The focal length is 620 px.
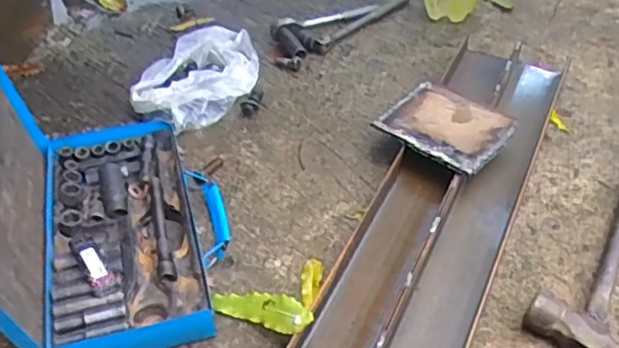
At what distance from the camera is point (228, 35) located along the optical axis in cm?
92.4

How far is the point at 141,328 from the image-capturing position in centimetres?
57.4

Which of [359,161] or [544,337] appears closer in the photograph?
[544,337]

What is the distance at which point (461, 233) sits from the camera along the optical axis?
26.42 inches

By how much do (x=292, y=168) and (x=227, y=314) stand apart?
0.215 meters

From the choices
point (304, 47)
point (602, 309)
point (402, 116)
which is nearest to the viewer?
point (602, 309)

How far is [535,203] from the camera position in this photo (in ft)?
2.330

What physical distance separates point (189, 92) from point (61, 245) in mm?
255

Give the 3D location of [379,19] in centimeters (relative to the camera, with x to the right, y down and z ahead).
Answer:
(11.3, -24.8, 99.6)

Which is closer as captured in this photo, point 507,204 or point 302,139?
point 507,204

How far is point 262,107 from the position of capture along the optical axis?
84.4 cm

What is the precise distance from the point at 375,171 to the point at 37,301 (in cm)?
39.5

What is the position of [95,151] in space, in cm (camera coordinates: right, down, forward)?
(-25.0, -2.6, 74.5)

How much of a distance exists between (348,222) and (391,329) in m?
0.164

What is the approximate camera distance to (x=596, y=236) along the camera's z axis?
0.675 metres

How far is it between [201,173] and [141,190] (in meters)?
0.078

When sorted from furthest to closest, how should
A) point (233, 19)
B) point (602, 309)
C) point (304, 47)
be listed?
point (233, 19)
point (304, 47)
point (602, 309)

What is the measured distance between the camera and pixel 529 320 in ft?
1.924

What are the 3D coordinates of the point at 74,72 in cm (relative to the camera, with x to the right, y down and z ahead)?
(-33.9, -14.6, 92.2)

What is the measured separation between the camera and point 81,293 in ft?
1.945

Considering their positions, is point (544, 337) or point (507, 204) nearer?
point (544, 337)

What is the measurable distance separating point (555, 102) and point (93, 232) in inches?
23.84

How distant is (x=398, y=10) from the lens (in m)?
1.009
